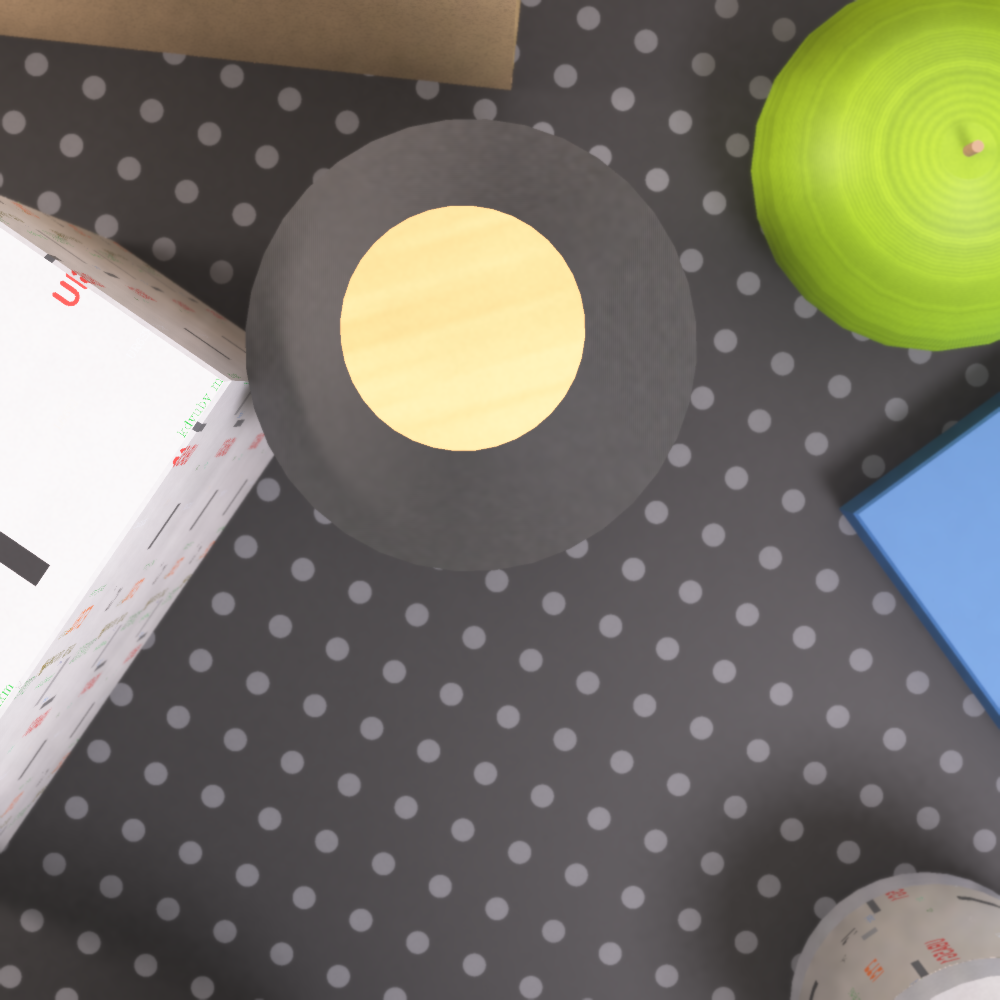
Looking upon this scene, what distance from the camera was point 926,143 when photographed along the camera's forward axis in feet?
1.74

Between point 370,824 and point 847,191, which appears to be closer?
point 847,191

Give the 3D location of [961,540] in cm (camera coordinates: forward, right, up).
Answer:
(58.5, 10.7, -0.9)

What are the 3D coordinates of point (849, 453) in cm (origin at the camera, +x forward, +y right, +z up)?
(61.0, 8.5, 1.1)

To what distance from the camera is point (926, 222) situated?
53.4 cm

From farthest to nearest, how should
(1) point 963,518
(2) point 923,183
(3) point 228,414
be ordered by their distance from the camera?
(1) point 963,518 → (2) point 923,183 → (3) point 228,414

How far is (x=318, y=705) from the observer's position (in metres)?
0.61

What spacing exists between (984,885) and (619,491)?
24.1cm

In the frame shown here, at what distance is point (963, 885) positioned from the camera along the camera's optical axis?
1.978 ft

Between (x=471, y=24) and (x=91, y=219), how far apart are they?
141mm

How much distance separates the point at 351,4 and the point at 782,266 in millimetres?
128

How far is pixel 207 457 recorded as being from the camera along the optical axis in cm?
44.6

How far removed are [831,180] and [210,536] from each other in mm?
164

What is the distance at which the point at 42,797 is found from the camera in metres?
0.61

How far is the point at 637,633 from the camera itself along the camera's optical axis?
61.2 centimetres

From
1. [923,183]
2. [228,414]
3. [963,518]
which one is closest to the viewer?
[228,414]

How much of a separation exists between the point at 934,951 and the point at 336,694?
0.526 ft

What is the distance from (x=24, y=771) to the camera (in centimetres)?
51.7

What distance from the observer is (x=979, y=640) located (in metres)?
0.59

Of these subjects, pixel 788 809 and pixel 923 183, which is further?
pixel 788 809

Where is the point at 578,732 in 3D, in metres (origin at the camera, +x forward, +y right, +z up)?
(0.613, 0.019, -0.057)

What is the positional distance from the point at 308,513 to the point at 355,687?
0.04m

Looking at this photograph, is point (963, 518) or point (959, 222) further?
point (963, 518)
